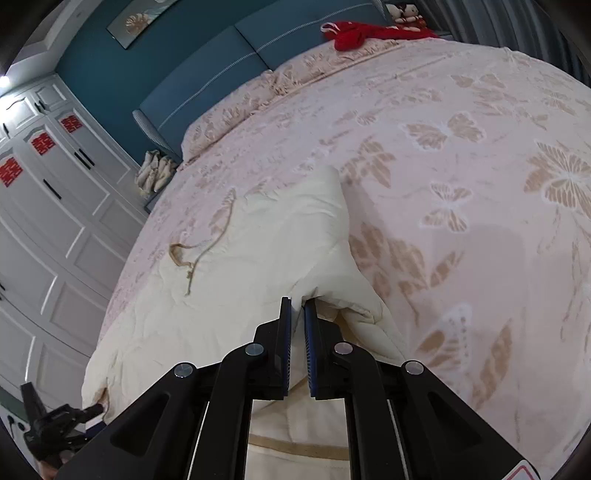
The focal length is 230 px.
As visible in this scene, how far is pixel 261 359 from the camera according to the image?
0.235 feet

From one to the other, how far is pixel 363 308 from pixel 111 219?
69.64 inches

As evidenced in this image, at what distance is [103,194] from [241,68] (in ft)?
4.283

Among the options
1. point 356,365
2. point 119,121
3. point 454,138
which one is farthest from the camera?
point 119,121

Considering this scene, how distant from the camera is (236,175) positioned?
0.524m

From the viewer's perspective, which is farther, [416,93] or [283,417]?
[416,93]

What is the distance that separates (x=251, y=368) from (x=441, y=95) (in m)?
0.494

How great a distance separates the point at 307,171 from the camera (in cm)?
34.7

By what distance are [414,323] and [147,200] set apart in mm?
1971

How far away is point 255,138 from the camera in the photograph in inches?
25.76

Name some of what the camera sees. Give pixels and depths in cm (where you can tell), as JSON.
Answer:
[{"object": "garment", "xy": [259, 259], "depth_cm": 24.8}, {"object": "red cloth", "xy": [369, 33]}, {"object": "teal headboard", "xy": [221, 66], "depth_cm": 105.1}, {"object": "thin tan cord", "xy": [191, 271]}]

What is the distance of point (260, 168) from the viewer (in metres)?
0.463

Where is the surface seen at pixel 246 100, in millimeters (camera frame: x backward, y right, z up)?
(-959, -249, 746)

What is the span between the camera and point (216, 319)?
231mm

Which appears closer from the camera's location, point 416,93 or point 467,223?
point 467,223

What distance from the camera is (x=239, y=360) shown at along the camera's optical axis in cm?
6.9

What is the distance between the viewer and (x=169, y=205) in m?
0.790

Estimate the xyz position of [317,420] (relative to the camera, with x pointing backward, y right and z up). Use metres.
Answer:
(-0.122, 0.014, -0.115)
